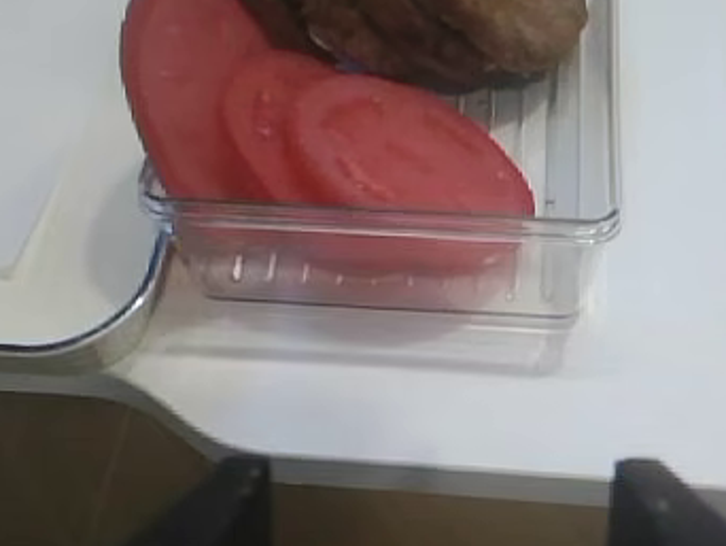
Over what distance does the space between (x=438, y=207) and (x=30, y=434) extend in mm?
1037

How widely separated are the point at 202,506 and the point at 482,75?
27.5cm

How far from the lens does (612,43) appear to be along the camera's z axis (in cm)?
31.9

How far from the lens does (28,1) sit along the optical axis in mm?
421

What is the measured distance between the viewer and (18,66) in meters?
0.40

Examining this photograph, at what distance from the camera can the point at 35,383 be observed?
30.8 centimetres

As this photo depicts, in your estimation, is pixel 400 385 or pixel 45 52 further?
pixel 45 52

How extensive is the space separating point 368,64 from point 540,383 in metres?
0.12

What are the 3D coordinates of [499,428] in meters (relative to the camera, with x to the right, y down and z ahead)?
(0.039, 0.045, 0.294)

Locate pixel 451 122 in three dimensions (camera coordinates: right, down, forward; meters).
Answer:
(0.029, -0.049, 0.342)

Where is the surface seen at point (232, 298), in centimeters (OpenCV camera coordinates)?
(-4.0, 0.8, 32.5)

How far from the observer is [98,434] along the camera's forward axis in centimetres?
122.9

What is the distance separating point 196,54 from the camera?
30.9 centimetres

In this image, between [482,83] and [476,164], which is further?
[482,83]

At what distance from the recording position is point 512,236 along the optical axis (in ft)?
0.91

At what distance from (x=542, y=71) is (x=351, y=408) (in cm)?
14.2

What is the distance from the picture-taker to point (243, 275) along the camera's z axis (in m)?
0.32

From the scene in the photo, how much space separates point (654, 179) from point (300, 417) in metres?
0.15

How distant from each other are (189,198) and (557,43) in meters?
0.14

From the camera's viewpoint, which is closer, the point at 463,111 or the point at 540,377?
the point at 540,377

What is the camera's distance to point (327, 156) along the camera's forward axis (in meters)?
0.30

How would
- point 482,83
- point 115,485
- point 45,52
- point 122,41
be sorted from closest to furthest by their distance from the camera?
point 122,41 → point 482,83 → point 45,52 → point 115,485

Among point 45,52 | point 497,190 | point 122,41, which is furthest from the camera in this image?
point 45,52
